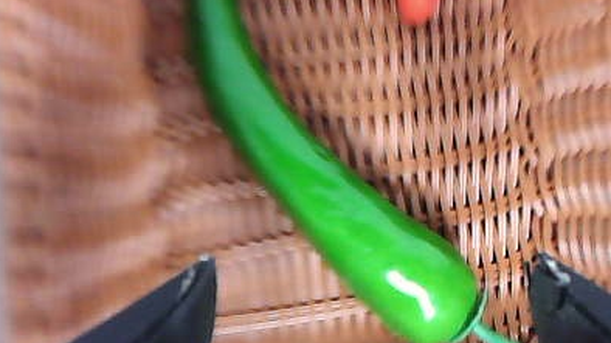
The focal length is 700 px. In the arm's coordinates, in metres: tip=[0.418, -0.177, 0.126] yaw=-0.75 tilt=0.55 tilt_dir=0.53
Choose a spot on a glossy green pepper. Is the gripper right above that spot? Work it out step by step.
Glossy green pepper: at (318, 183)
Where the gripper would land: (327, 270)
Offset right in the picture: about -0.003 m
Offset up in the picture: about 0.027 m
Picture right, in the arm's axes = (cos(yaw), sin(yaw)) = (cos(-0.75), sin(-0.75)) = (0.732, -0.682)
Picture up, in the arm's axes = (-sin(yaw), cos(yaw)) = (0.682, 0.732)
Move = offset right * picture right + offset up * picture up = -0.003 * (0.732, -0.682) + 0.027 * (0.682, 0.732) = (0.016, 0.022) m
Target = tip + move = (0.418, -0.177) + (0.016, 0.022) = (0.434, -0.155) m
Length of the move = sqrt(0.016^2 + 0.022^2) = 0.027 m
Lined up (within 0.02 m)? 0.027 >= 0.02, so no
